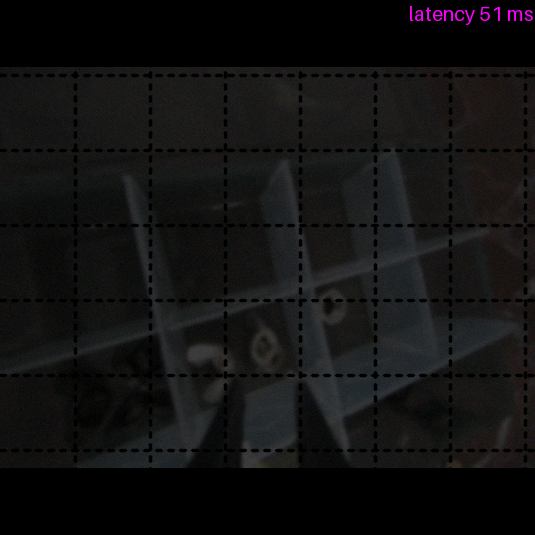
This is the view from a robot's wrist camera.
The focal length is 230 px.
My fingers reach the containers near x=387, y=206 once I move 78 millimetres right, 54 millimetres up and 88 millimetres forward.
